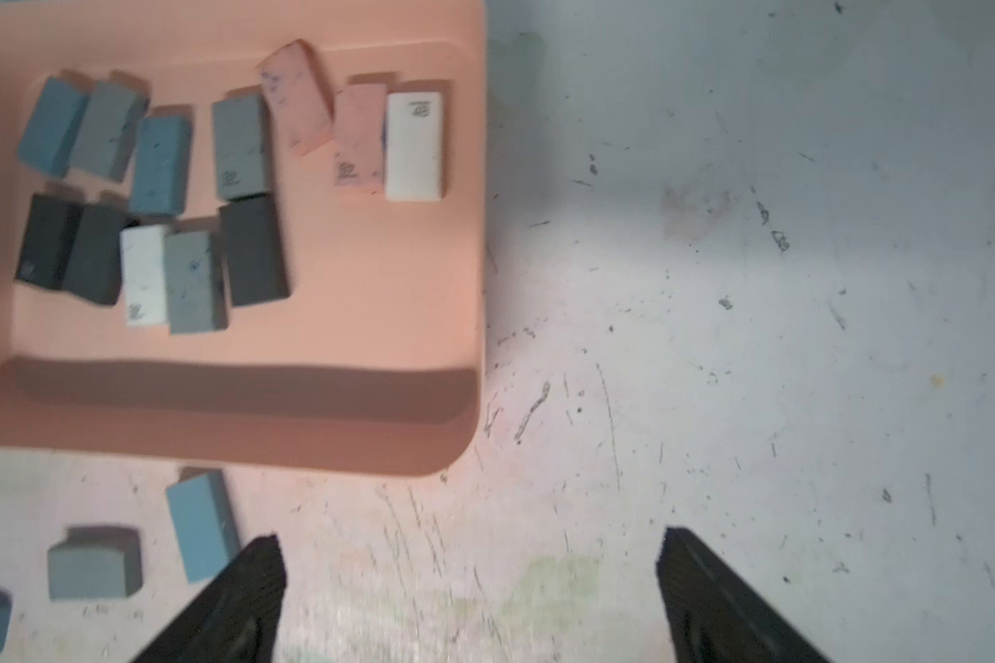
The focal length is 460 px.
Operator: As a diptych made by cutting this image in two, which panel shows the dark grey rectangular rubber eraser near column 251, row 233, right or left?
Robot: left
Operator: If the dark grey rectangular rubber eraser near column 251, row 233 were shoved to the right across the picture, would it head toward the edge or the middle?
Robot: the middle
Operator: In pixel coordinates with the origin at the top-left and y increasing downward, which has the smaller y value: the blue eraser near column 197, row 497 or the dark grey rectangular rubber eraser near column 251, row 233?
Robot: the dark grey rectangular rubber eraser
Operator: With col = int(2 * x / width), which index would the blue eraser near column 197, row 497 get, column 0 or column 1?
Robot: column 0
